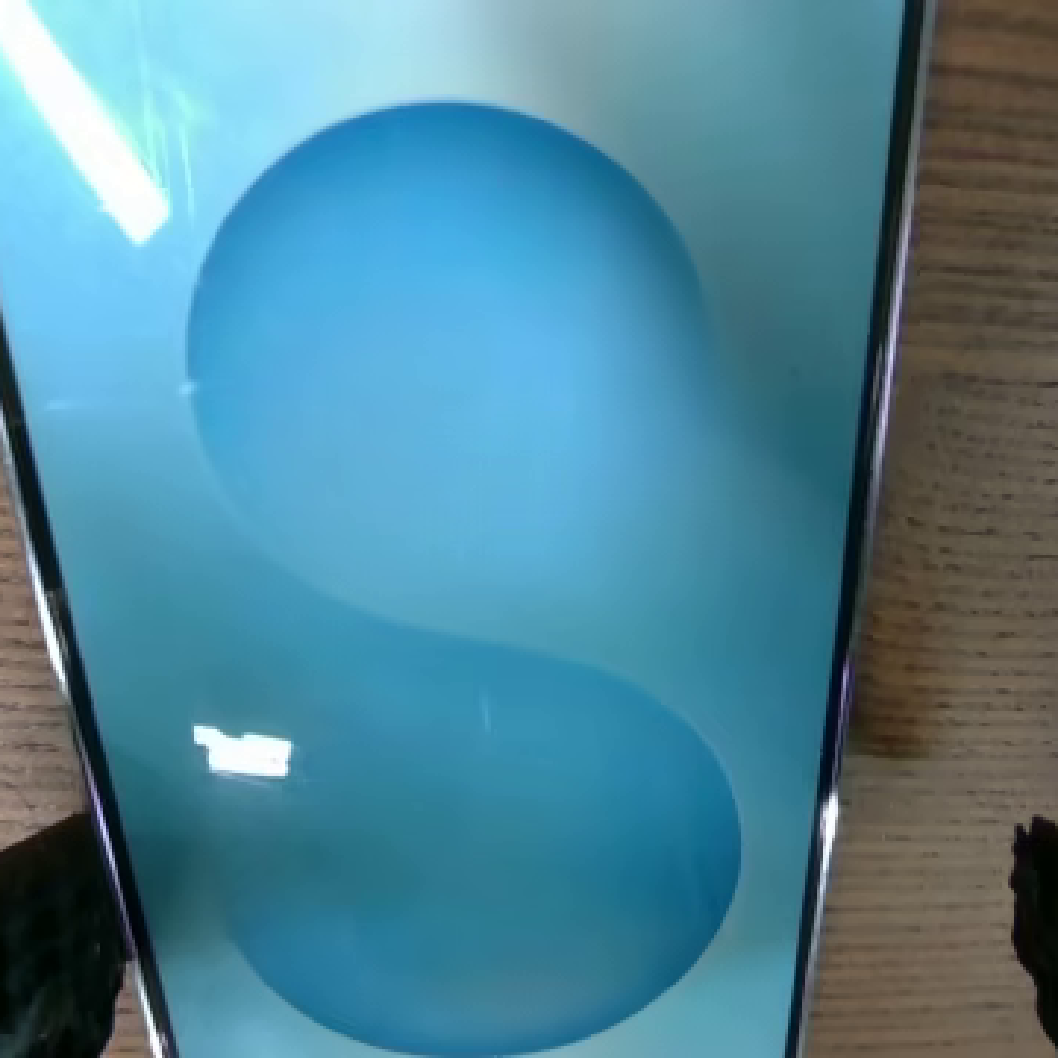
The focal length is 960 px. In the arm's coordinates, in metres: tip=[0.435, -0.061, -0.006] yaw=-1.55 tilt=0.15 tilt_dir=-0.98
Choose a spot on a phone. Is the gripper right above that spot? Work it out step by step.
Phone: at (474, 530)
Where the gripper would land: (577, 837)
Gap right in the image: about -0.009 m
Gap up in the image: about 0.034 m
Image right, in the arm's axes = (cos(yaw), sin(yaw)) = (cos(-1.55), sin(-1.55)) = (0.021, -1.000)
Image up, in the arm's axes = (-sin(yaw), cos(yaw)) = (1.000, 0.021)
Move = gap right * image right + gap up * image up = -0.009 * (0.021, -1.000) + 0.034 * (1.000, 0.021) = (0.034, 0.010) m
Target = tip + move = (0.435, -0.061) + (0.034, 0.010) = (0.469, -0.051) m
Distance to move = sqrt(0.034^2 + 0.010^2) = 0.035 m
Lined up (within 0.02 m)? 0.035 >= 0.02, so no
